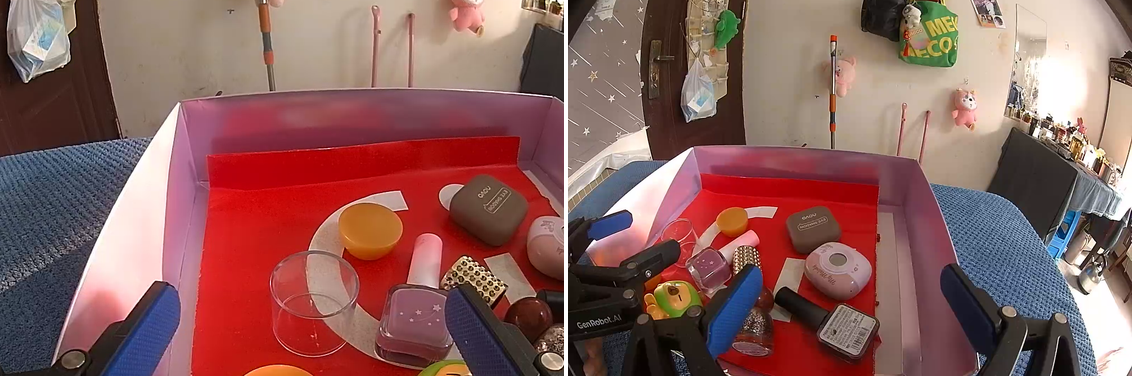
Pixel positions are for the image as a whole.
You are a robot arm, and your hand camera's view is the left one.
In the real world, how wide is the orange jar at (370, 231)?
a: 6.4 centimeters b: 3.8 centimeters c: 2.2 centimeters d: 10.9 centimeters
b
